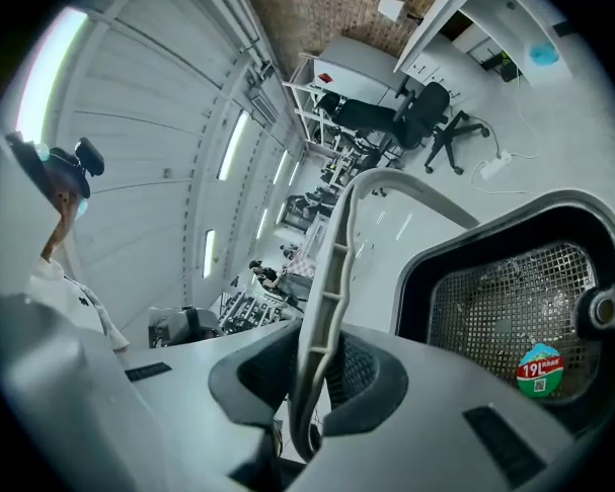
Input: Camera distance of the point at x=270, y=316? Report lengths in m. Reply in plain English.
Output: From the viewpoint of this photo, the point at x=270, y=316 is 3.791 metres away.
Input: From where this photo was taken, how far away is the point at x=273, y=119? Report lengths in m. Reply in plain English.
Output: In camera coordinates, the point at x=273, y=119 has a depth of 2.990 metres.
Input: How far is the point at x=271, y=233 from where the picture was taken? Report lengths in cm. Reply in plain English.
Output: The camera is separated from the point at x=271, y=233 by 470.8 centimetres.
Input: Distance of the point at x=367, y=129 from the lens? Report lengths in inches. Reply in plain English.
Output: Measured from the camera, the point at x=367, y=129 is 37.4 inches away.
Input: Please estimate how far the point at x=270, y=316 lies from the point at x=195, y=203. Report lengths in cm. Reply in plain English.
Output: The straight-line distance between the point at x=270, y=316 and the point at x=195, y=203 is 312.0 centimetres.
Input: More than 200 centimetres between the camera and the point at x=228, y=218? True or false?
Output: true
